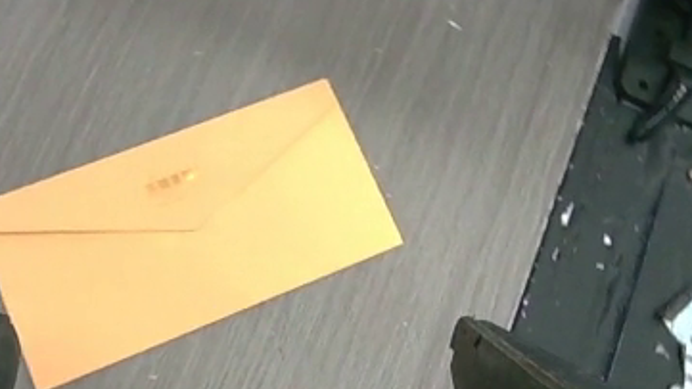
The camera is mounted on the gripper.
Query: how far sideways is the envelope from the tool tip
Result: 5.4 centimeters left
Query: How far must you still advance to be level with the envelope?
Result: 18.2 centimeters
